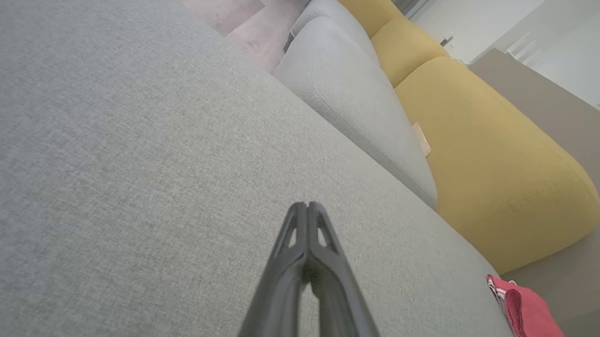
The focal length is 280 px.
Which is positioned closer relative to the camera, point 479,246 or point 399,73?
point 479,246

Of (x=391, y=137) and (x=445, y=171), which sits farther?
(x=445, y=171)

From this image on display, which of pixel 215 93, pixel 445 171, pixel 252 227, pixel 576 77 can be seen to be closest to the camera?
pixel 252 227

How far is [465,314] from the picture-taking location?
0.348 m

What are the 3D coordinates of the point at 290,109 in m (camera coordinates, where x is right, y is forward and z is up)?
(-0.013, 0.385, 0.080)

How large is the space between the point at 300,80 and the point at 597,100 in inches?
58.87

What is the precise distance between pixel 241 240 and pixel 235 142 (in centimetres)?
9.7

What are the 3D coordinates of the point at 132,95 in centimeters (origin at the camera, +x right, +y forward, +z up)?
(-12.6, 21.4, 5.5)

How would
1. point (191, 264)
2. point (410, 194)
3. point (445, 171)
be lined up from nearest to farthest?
point (191, 264), point (410, 194), point (445, 171)

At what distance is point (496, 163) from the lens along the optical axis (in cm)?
81.4

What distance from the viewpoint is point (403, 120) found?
3.315ft

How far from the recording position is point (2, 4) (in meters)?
0.192

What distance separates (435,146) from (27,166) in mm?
1142

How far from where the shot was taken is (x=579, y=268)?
2.433 feet

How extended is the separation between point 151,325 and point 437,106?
132.7cm

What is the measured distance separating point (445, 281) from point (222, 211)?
32.6 cm

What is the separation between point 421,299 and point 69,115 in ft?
1.162

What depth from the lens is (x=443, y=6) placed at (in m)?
2.607

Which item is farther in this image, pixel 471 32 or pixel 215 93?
pixel 471 32

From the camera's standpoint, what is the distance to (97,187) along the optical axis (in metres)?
0.158

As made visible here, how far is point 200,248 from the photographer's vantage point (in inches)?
6.93

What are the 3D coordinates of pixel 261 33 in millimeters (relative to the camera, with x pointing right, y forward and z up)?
(-229, 1730, 811)

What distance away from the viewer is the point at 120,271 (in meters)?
0.142
